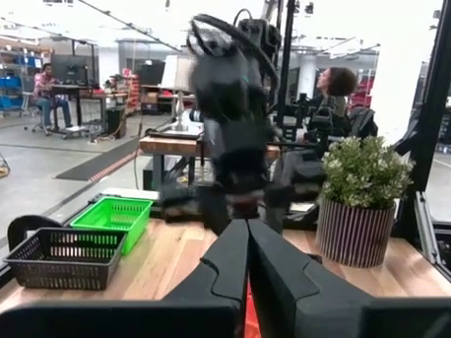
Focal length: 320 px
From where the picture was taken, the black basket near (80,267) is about 46.2 cm away.
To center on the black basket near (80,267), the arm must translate left.
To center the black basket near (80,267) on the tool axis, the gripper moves 21.7 cm to the left and 22.2 cm down.
